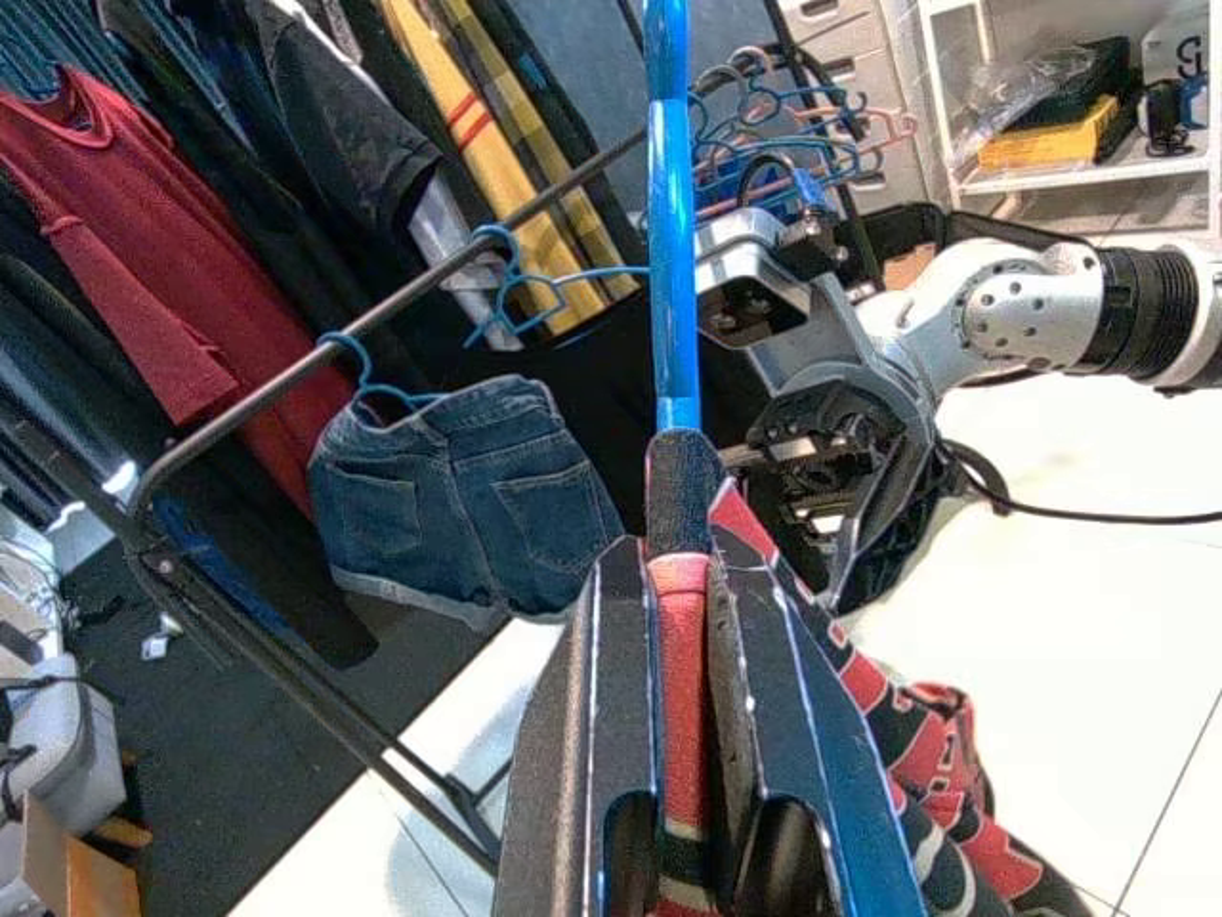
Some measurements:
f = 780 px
Q: Is the garment at pixel (x=149, y=247)'s pixel x-coordinate greater than half the image width?
A: no
Q: If the hand sits mid-frame, which side of it, left or right, has less room to spare because of the garment at pixel (x=149, y=247)?
A: left
